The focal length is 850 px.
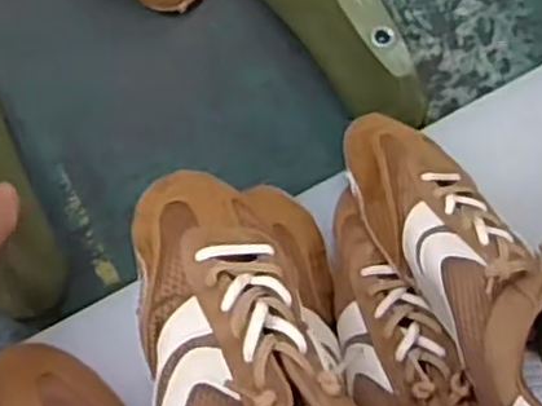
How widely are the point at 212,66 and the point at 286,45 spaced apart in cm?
6.3

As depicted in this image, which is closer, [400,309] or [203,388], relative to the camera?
[203,388]

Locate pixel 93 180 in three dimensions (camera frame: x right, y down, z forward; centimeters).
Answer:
(-13.5, -1.8, 66.4)

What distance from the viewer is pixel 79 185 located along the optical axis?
2.169ft

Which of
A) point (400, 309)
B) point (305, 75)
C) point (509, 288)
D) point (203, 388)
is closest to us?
point (203, 388)

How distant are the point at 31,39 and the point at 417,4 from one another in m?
0.319

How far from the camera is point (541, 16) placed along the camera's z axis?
694 millimetres

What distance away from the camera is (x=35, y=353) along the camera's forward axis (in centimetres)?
54.4

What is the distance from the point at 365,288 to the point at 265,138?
0.193 meters

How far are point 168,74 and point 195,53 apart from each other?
2.8 centimetres

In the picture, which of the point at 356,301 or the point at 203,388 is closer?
the point at 203,388

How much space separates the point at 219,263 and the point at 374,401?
14.1cm

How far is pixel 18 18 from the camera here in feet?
2.341

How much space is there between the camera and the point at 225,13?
709 millimetres

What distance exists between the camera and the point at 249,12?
0.706m

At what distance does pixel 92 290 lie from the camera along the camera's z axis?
622 millimetres

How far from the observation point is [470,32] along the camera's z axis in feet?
2.259

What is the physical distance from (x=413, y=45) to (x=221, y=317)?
1.192 ft

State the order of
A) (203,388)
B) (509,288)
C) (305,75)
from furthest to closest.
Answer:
(305,75)
(509,288)
(203,388)

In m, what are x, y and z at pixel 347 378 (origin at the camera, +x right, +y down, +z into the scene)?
(0.046, 0.104, 0.506)

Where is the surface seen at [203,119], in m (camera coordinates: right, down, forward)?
(-0.053, -0.067, 0.685)

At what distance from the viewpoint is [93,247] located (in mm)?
635

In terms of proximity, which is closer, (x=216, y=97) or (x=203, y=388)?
(x=203, y=388)
